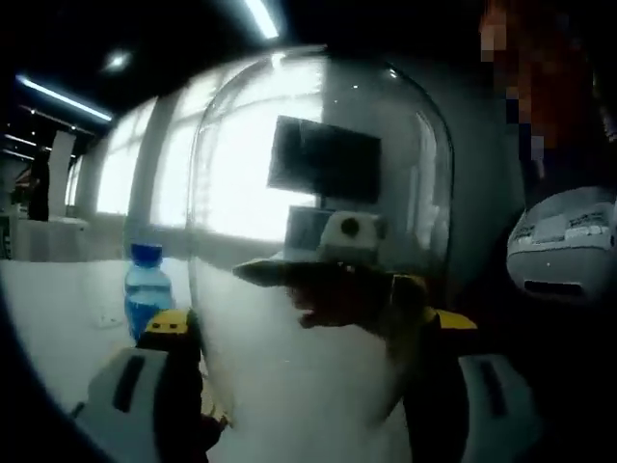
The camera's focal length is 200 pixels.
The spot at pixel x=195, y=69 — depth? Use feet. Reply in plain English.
In this image, the depth of the spot at pixel x=195, y=69 is roughly 5.7ft.

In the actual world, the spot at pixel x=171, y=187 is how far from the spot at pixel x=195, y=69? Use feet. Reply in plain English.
In the real scene, the spot at pixel x=171, y=187 and the spot at pixel x=195, y=69 are separated by 5.5ft, point to point.

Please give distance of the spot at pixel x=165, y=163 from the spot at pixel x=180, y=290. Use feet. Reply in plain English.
A string stretched from the spot at pixel x=165, y=163 to the spot at pixel x=180, y=290 would measure 5.7ft.

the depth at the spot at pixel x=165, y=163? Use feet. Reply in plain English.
The estimated depth of the spot at pixel x=165, y=163 from the camera is 5.5ft.

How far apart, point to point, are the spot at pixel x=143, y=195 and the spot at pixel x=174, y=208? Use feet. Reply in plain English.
The distance separating the spot at pixel x=143, y=195 and the spot at pixel x=174, y=208 is roughly 2.3ft.

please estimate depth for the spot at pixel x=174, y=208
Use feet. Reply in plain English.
The spot at pixel x=174, y=208 has a depth from the camera of 5.2ft.

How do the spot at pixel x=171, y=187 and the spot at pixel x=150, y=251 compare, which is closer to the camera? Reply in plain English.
Between the spot at pixel x=171, y=187 and the spot at pixel x=150, y=251, the one that comes first in depth is the spot at pixel x=150, y=251.

